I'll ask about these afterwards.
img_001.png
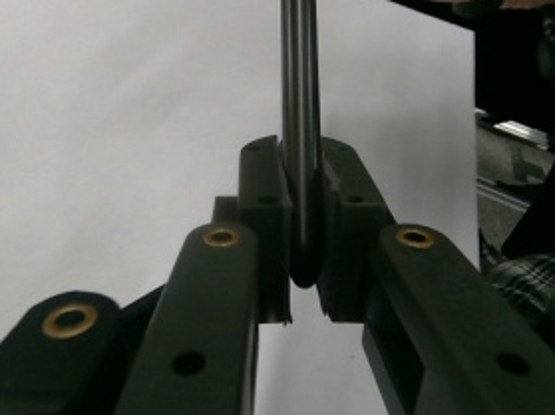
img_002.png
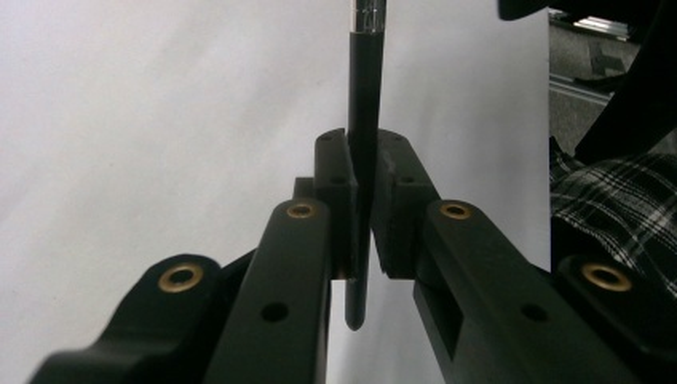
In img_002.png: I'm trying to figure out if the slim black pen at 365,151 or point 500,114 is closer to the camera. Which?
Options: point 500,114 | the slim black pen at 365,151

the slim black pen at 365,151

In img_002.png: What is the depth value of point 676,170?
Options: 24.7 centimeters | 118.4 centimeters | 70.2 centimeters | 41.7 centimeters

24.7 centimeters

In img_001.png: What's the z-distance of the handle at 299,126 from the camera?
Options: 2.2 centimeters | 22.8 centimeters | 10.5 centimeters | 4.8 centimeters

10.5 centimeters

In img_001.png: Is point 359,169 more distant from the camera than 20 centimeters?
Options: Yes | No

No

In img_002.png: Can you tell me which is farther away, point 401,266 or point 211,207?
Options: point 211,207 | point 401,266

point 211,207

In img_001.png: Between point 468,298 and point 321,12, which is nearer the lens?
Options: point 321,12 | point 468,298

point 468,298

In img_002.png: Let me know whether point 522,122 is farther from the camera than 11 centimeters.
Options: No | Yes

Yes

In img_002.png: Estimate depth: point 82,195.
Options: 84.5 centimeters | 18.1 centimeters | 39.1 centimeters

18.1 centimeters

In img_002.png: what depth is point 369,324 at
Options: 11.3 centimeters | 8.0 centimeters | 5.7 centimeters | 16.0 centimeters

16.0 centimeters

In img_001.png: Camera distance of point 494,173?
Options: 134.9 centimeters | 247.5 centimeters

134.9 centimeters

